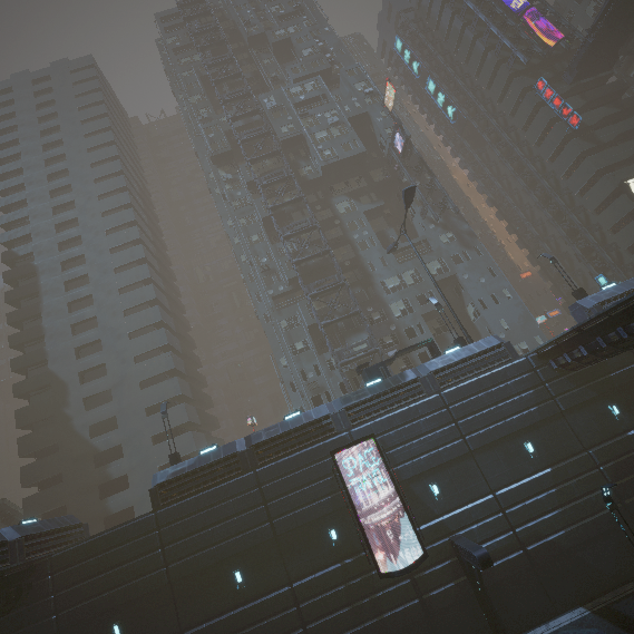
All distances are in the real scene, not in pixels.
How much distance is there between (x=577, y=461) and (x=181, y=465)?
22.9 m

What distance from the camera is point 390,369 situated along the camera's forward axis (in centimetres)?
3399

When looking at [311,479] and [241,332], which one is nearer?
[311,479]

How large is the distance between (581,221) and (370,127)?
29.6 meters

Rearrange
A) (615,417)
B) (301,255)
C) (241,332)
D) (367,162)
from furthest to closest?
1. (241,332)
2. (367,162)
3. (301,255)
4. (615,417)

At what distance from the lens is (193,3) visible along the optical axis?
5884 centimetres

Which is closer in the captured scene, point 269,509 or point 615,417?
point 269,509

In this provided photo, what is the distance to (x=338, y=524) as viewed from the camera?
19.2 meters

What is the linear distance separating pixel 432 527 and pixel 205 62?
207 ft

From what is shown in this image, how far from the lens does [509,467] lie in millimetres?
20191

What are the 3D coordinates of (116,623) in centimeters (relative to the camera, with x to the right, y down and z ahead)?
(-1046, 1596, 1761)

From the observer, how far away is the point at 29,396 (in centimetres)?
3696

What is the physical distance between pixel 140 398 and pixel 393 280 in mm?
30196

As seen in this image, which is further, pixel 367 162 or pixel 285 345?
pixel 367 162

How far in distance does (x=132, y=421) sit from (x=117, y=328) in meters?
10.8

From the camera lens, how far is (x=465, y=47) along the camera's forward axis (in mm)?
55088

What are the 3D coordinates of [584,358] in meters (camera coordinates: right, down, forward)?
(14.48, 2.28, 19.75)

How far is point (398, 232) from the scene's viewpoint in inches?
1923

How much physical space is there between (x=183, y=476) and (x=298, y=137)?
41.6 meters

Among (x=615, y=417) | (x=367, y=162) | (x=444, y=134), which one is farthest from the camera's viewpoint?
(x=444, y=134)

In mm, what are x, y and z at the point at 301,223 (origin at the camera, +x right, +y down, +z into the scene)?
(-1873, -10727, 41589)

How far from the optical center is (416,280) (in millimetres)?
41007

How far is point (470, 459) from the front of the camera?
20405 millimetres
